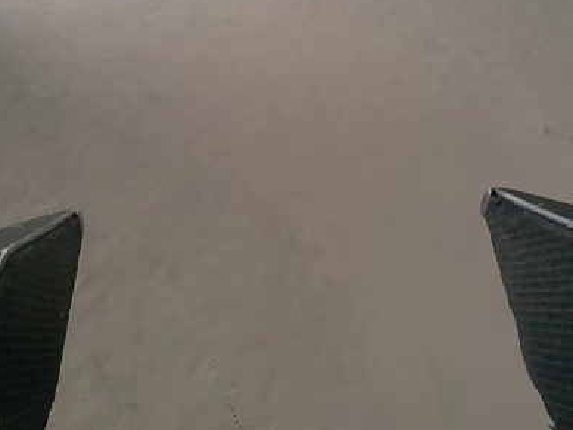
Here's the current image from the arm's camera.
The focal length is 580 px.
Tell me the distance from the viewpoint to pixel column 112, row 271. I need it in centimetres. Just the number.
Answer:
13.9
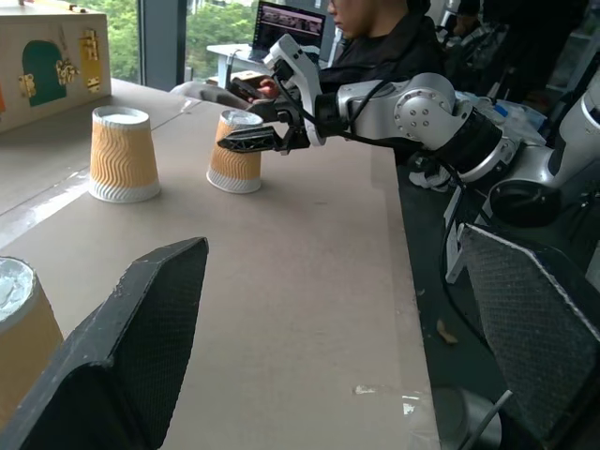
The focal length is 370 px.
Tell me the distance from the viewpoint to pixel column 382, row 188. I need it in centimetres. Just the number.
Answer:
54.0
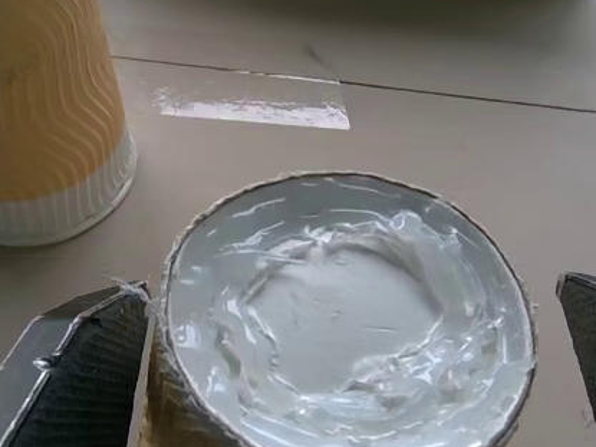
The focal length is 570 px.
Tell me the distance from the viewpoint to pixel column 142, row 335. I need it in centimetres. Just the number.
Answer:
9.6
